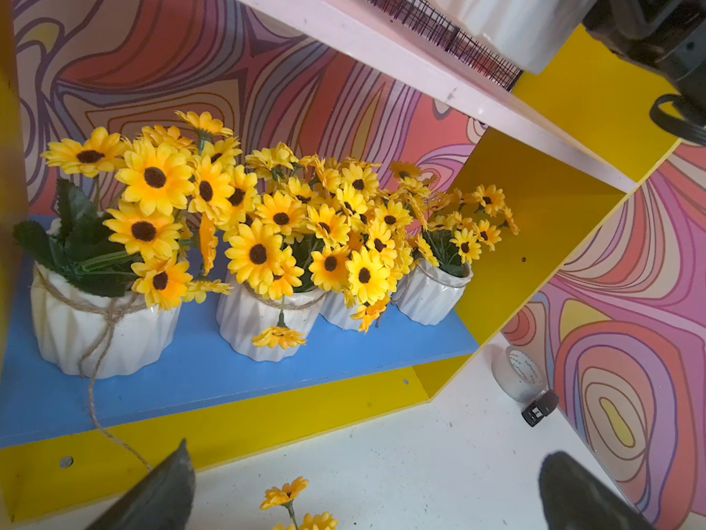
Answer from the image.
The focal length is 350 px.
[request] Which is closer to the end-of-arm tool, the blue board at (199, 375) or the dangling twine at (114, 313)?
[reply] the dangling twine
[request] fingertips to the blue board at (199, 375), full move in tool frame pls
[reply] left 13.5 cm, then down 11.4 cm, then forward 15.9 cm
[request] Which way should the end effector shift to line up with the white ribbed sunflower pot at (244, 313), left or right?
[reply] left
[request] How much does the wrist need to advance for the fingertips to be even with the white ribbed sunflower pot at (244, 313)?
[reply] 18.3 cm
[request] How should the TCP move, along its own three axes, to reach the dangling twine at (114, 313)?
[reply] left 15.6 cm, then down 3.4 cm, then forward 12.3 cm
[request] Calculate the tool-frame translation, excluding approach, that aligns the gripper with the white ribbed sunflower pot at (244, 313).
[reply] left 9.9 cm, then down 7.4 cm
